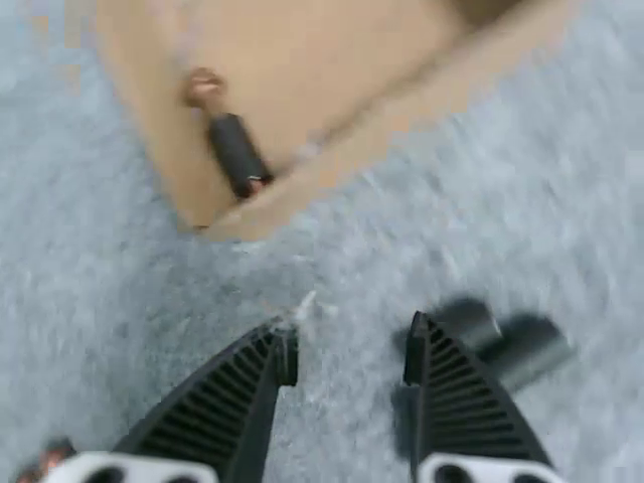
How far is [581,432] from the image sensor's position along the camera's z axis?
0.546 feet

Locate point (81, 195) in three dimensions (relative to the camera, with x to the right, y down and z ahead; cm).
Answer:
(-14.0, -2.5, 25.1)

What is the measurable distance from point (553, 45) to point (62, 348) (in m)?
0.278

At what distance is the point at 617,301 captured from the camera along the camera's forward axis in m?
0.167

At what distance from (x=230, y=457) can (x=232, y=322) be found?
13.5 centimetres

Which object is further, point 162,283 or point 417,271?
point 162,283

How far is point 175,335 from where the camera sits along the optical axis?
0.730 feet

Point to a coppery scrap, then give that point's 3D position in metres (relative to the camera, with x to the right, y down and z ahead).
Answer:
(42, 461), at (-0.152, 0.114, 0.235)

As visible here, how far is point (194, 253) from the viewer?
224 millimetres

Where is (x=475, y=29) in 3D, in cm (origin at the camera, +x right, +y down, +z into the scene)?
(5.9, -8.9, 19.0)

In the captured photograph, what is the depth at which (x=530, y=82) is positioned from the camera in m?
0.186

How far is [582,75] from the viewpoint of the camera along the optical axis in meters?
0.180

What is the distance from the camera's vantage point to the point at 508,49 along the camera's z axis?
0.180 meters

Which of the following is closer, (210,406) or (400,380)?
(210,406)

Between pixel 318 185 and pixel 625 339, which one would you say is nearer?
pixel 625 339

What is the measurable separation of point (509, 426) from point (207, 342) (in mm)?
161

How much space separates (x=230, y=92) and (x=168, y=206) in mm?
66

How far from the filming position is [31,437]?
0.244 m
